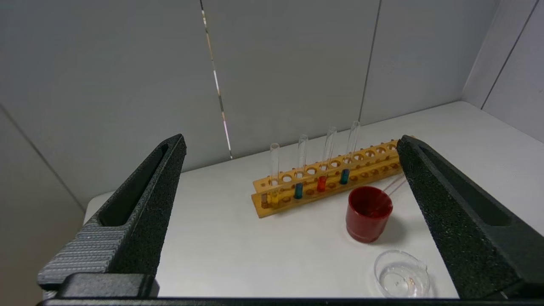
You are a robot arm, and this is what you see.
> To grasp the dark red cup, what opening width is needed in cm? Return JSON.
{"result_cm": 7.2}
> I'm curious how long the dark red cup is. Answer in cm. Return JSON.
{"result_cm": 10.8}
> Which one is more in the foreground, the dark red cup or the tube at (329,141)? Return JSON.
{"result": "dark red cup"}
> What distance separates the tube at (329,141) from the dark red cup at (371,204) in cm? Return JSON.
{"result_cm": 24.6}
